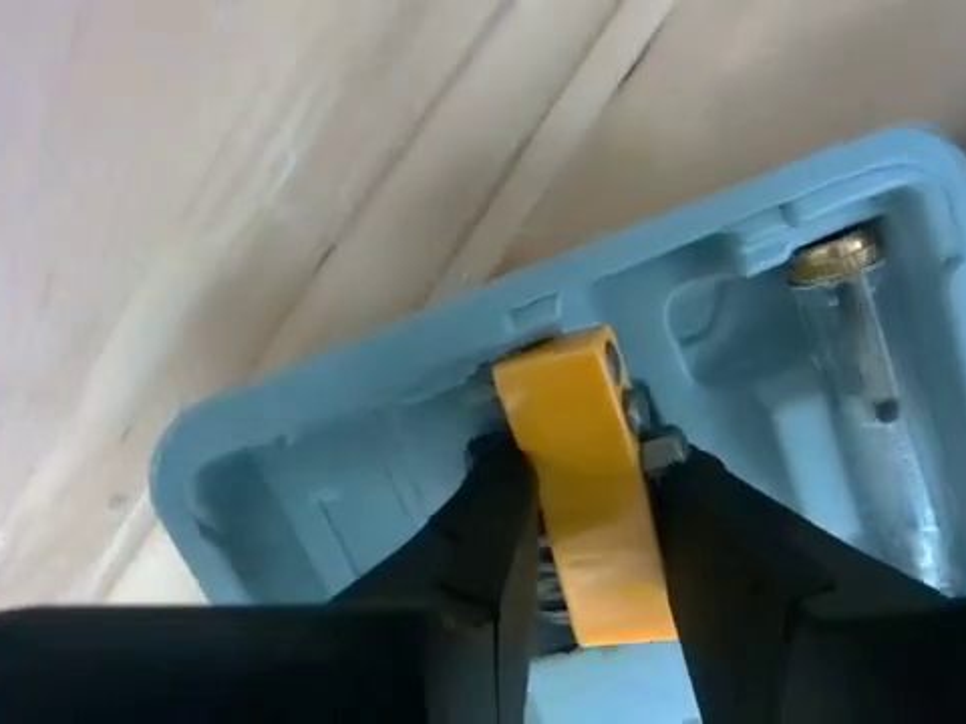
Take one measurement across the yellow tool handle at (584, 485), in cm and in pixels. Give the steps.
Physical span: about 4.8 cm
Edge pixels: (549, 340), (623, 643)
Span in pixels = sqrt((623 - 549)^2 + (643 - 340)^2) = 312 px
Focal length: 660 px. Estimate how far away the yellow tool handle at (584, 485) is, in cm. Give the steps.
Distance = focal length * physical span / span in pixels = 660 * 4.8 / 312 = 10.2 cm
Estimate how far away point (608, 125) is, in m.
0.11
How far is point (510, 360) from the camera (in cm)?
9.2
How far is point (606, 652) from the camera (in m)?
0.11
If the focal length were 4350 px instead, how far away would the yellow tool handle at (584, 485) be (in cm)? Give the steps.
Distance = focal length * physical span / span in pixels = 4350 * 4.8 / 312 = 66.9 cm
